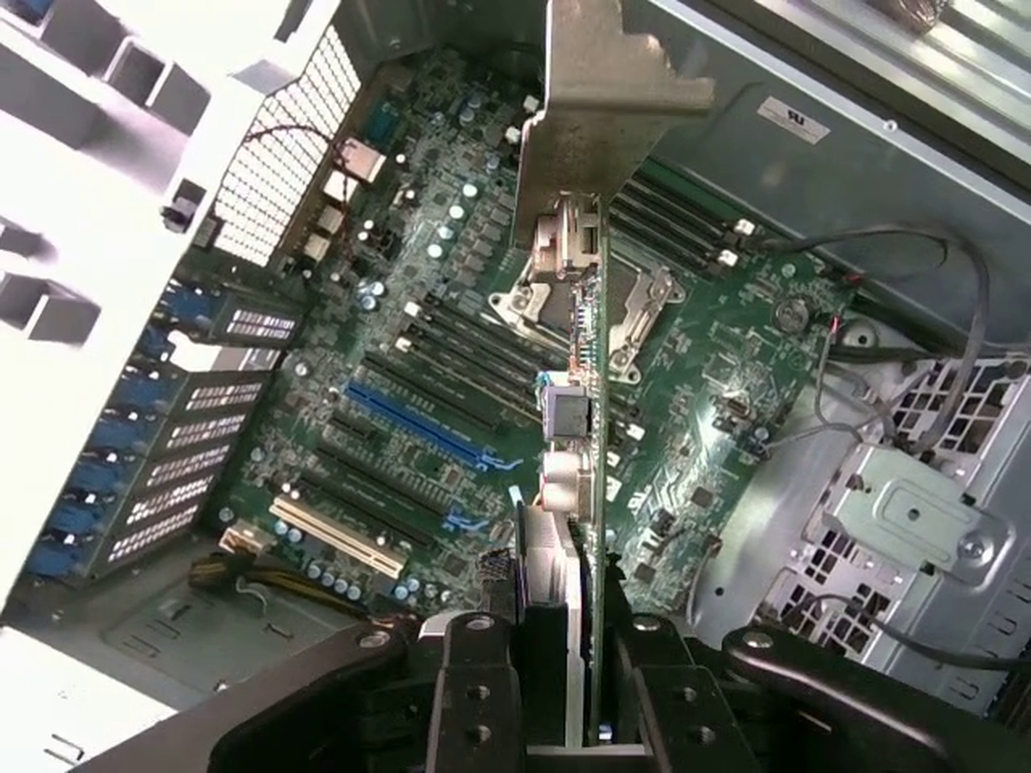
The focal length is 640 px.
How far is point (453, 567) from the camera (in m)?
0.39
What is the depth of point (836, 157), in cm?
28.2
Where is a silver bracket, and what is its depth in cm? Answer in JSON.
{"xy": [614, 97], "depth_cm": 8.5}
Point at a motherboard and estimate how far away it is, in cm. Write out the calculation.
Location: (389, 462)
Edges: (280, 262), (730, 513)
Apparent span = √((730 - 280)² + (513 - 262)²) = 515 px
Physical span ≈ 30.5 cm
Depth = focal length × physical span / apparent span = 640 × 30.5 / 515 = 37.9 cm
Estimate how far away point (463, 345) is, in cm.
38.1
